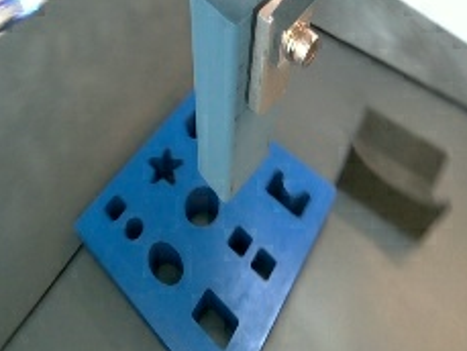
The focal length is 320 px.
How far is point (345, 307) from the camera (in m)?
0.38
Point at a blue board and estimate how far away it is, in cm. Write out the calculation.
Location: (200, 237)
Endpoints: (117, 177), (284, 300)
Span in pixels = sqrt((284 - 117)**2 + (300 - 177)**2) = 207 px
Actual span ~ 22.9 cm
Depth = focal length * actual span / span in pixels = 320 * 22.9 / 207 = 35.4 cm
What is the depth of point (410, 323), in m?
0.37
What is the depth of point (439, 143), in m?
0.49
